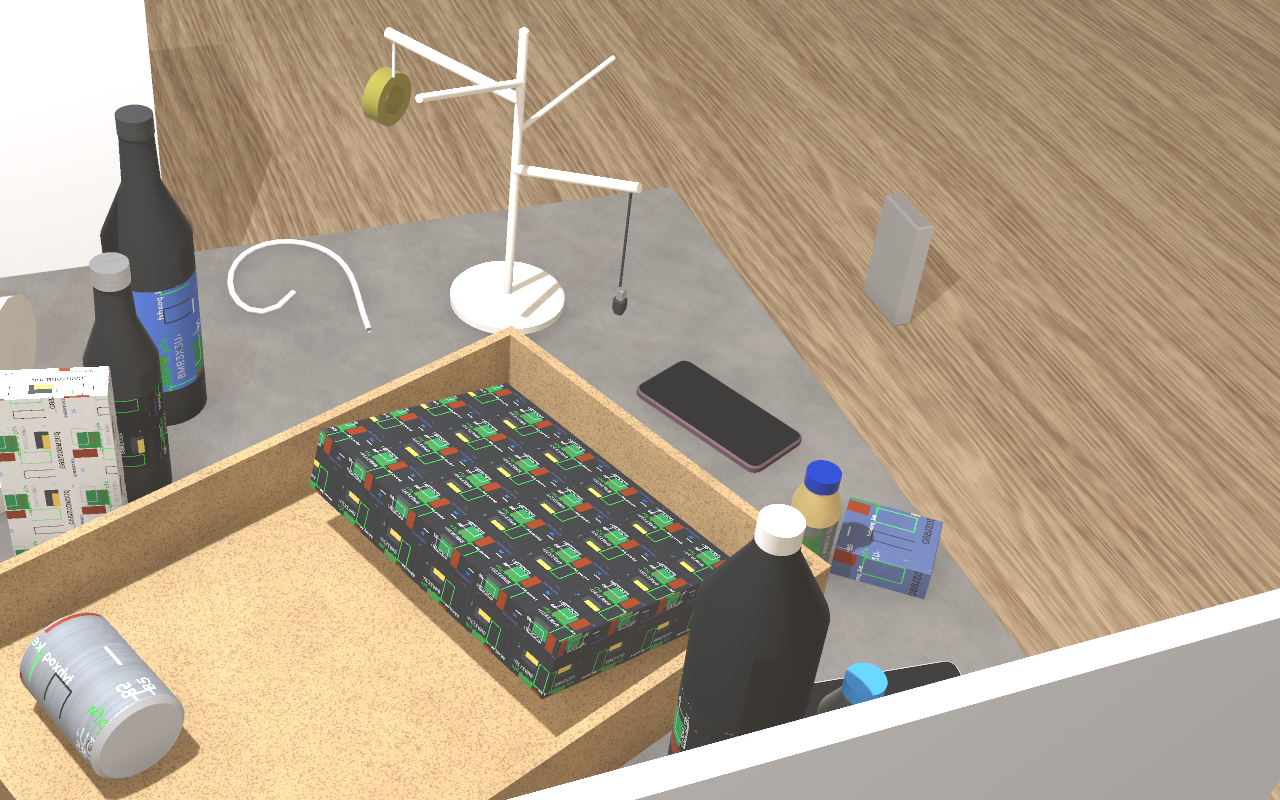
distance from the point at (363,770) to the bottle at (752,638)	0.35 m
the bottle at (752,638) vs the phone at (719,416) closest	the bottle
the point at (891,435) depth value	2.88 m
lens-to-plug at (620,301) distance	1.58 m
spatial distance the phone at (719,416) to the plug at (620,301)	0.15 m
3D dist the point at (514,790) to the point at (303,518)	0.38 m
